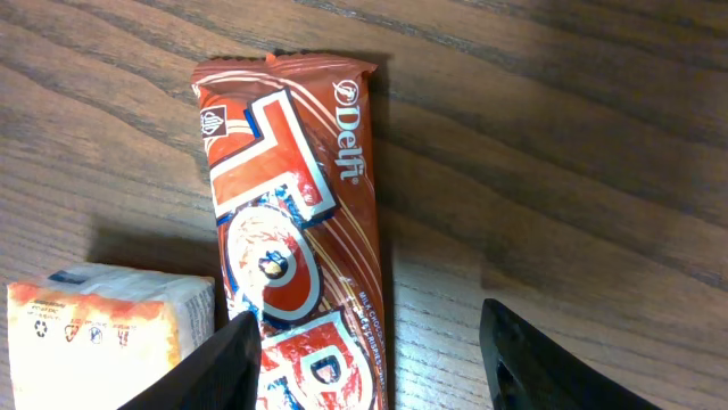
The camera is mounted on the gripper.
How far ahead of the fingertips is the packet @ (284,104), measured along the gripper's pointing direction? 0.9 in
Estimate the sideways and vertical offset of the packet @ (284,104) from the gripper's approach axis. left: 0.8 in / up: 2.2 in
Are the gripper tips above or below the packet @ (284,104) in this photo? below
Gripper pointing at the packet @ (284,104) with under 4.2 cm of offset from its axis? no
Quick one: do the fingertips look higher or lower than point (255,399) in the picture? higher
